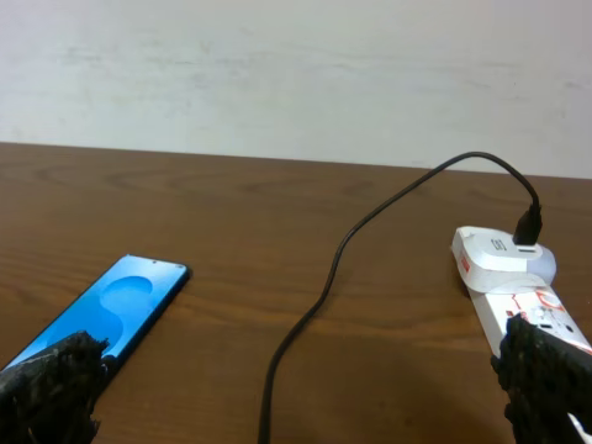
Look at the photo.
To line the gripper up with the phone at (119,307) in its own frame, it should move 141 mm to the left and 130 mm down.
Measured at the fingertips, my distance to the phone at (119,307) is 273 mm.
